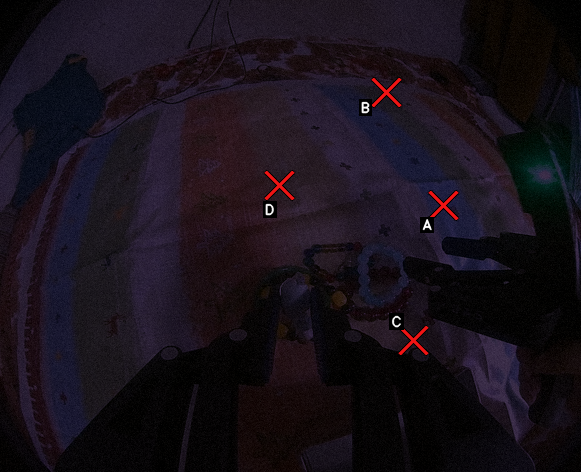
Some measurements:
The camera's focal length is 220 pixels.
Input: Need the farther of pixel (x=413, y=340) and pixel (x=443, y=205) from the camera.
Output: pixel (x=443, y=205)
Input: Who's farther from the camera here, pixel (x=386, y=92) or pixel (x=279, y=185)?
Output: pixel (x=386, y=92)
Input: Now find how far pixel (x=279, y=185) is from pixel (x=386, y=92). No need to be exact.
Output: 20 in
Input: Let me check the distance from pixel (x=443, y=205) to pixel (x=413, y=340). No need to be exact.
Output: 8 in
